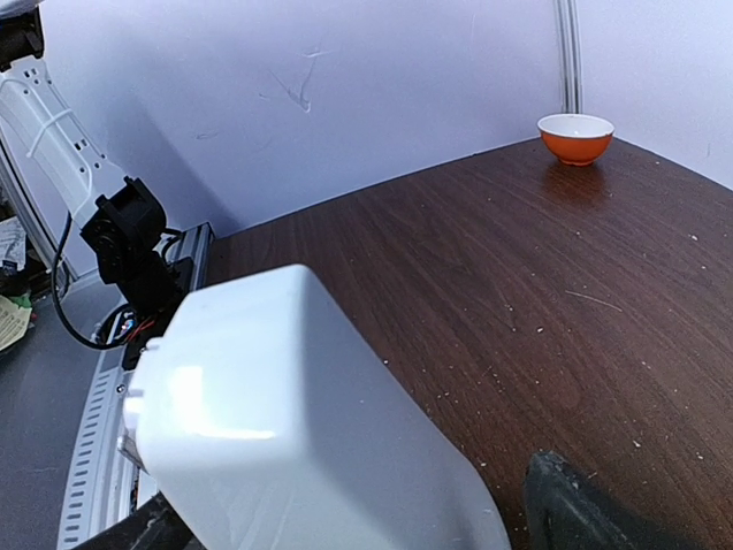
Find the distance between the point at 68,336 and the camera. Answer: 16.9 inches
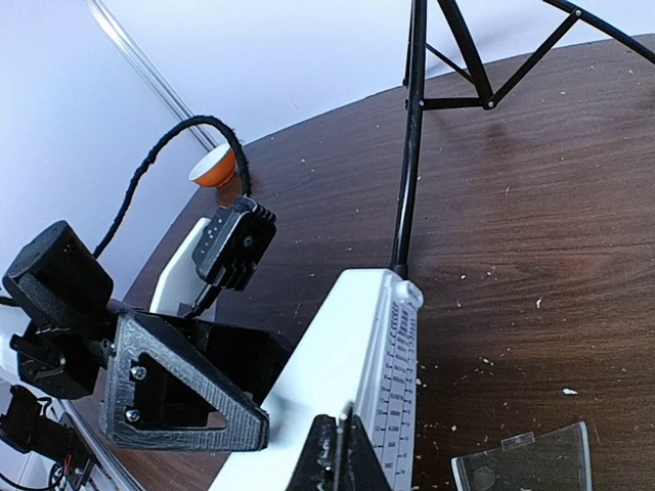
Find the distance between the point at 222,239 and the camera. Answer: 7.3 inches
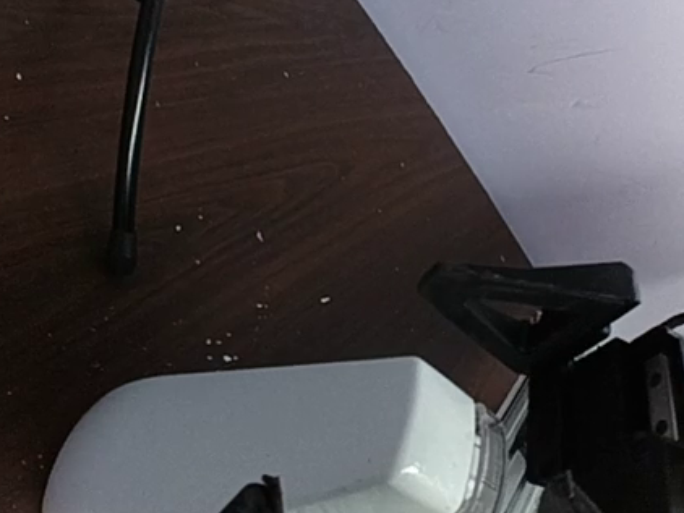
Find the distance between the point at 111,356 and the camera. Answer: 11.1 inches
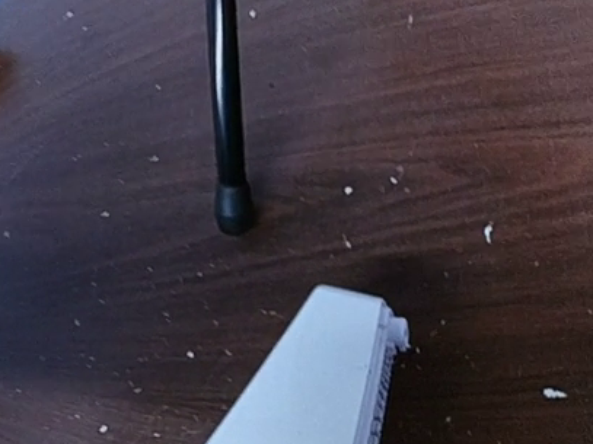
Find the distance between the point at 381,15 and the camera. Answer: 10.0 inches
